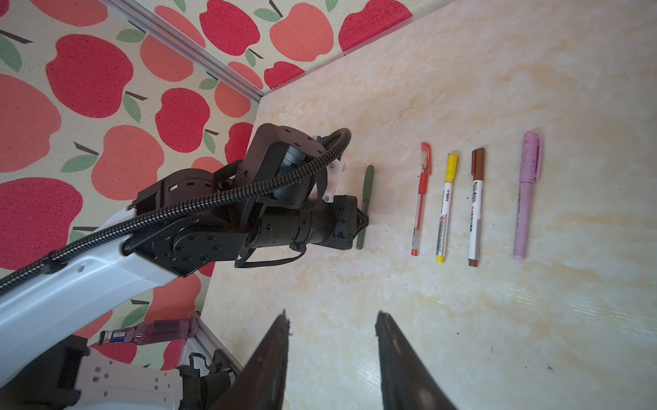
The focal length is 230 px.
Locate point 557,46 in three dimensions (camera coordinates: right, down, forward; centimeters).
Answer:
(27.4, -16.8, 27.8)

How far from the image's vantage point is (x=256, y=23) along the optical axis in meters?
0.586

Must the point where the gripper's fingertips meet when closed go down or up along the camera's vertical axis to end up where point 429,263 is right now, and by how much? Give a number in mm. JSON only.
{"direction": "down", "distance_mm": 37}

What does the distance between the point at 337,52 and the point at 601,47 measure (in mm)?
497

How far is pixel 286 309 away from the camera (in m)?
0.462

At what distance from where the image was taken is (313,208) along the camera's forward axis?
283 mm

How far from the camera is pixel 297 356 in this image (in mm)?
413

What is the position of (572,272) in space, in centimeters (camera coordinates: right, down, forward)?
(23.3, 7.1, 22.2)

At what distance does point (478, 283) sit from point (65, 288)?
381 mm

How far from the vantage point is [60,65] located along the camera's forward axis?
1.716 ft

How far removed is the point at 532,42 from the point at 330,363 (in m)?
0.515

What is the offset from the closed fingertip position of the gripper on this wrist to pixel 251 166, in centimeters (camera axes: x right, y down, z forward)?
(-7.1, -7.5, 11.3)

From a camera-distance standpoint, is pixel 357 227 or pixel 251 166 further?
pixel 357 227

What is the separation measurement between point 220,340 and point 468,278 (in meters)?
0.607

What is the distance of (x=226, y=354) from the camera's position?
548 millimetres

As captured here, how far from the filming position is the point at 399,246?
0.343 m

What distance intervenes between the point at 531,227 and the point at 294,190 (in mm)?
257

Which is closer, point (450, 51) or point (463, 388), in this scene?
point (463, 388)

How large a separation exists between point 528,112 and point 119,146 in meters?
0.857

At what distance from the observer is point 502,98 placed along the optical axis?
30.3 cm

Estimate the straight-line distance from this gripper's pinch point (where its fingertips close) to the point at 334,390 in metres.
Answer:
0.344

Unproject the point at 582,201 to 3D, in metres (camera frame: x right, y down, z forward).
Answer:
(0.251, 0.007, 0.230)

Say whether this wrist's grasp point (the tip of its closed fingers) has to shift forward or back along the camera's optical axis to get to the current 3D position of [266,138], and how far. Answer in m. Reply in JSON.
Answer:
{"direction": "forward", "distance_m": 0.104}

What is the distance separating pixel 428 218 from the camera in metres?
0.326

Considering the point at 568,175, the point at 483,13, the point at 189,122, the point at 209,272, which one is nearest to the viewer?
the point at 568,175

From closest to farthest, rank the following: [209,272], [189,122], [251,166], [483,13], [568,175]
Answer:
[251,166], [568,175], [483,13], [189,122], [209,272]

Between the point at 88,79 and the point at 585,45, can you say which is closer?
the point at 585,45
